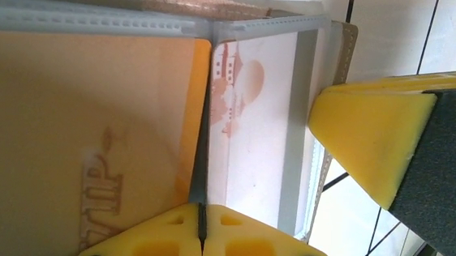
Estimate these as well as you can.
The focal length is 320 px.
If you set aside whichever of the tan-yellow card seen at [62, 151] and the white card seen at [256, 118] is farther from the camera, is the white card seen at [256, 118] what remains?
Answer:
no
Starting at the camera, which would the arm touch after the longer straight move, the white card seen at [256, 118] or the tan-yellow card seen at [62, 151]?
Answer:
the white card
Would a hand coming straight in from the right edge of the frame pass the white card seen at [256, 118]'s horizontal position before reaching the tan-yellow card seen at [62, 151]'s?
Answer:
yes
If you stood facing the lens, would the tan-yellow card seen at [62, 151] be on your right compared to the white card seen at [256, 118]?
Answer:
yes
